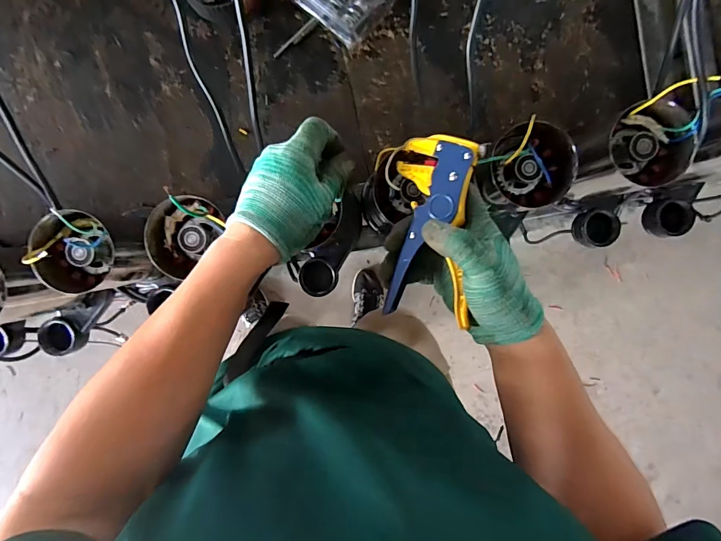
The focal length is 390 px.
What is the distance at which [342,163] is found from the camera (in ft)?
1.194

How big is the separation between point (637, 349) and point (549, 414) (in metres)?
1.313

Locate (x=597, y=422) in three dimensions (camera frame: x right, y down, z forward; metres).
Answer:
(0.206, 0.132, 0.340)

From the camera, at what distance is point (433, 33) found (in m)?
0.576

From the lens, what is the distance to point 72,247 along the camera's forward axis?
433mm

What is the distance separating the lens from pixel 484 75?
584 millimetres

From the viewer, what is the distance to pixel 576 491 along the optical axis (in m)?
0.341

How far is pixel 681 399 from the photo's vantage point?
4.508 ft

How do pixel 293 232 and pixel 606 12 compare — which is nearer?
pixel 293 232

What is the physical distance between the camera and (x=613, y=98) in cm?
58.0

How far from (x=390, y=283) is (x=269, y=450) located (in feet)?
0.576

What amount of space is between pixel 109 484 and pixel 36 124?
58.2 centimetres

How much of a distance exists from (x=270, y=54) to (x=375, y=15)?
0.164 meters

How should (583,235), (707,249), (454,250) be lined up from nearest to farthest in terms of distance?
(454,250) → (583,235) → (707,249)

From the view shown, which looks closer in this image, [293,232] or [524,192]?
[293,232]

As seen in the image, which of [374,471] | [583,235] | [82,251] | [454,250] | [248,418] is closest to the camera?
[374,471]

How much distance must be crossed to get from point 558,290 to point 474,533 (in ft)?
4.369

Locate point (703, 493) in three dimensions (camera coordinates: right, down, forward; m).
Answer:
(1.229, 0.799, 1.399)

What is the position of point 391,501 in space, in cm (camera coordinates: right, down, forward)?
(1.8, 13.1, 22.3)

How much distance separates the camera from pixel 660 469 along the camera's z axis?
1.403 meters

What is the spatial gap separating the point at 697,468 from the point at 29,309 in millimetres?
1970

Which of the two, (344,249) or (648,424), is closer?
(344,249)

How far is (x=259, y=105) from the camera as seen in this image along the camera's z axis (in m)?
0.583
